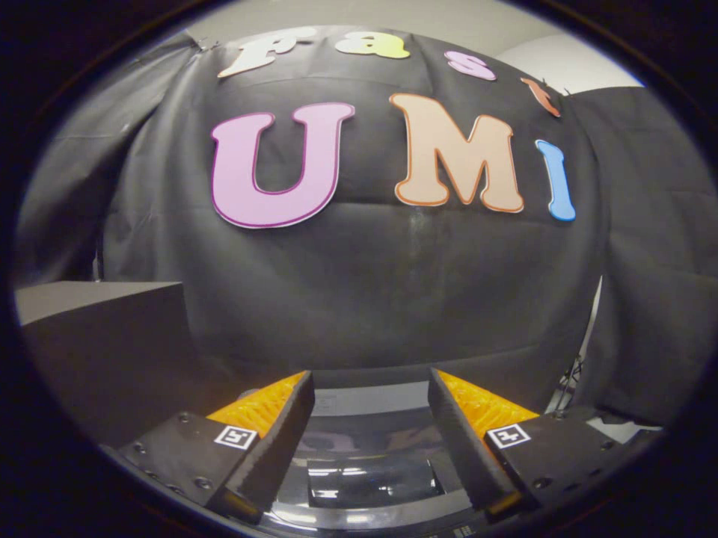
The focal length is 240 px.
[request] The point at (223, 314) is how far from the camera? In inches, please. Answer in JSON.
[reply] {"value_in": 16.9}
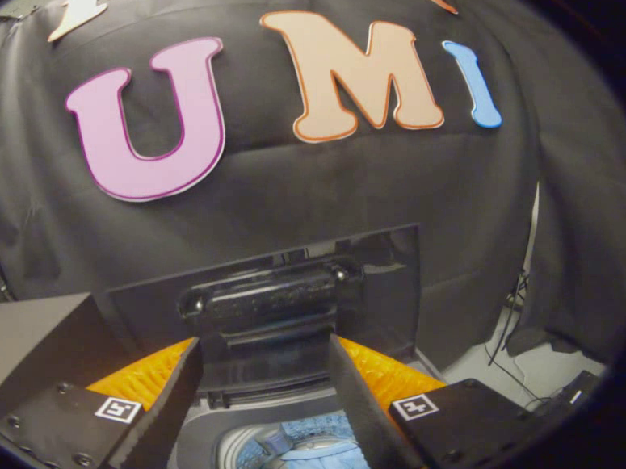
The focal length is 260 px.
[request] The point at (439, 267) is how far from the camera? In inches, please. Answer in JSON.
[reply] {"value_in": 21.2}
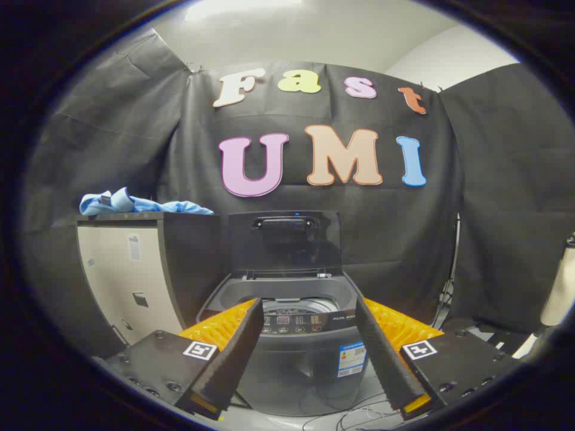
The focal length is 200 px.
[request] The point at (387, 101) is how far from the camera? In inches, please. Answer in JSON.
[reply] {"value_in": 31.5}
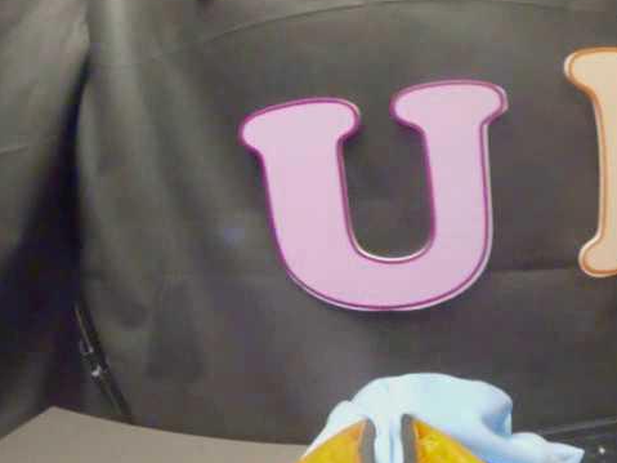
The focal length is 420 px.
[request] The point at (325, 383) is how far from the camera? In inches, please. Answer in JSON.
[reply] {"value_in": 21.7}
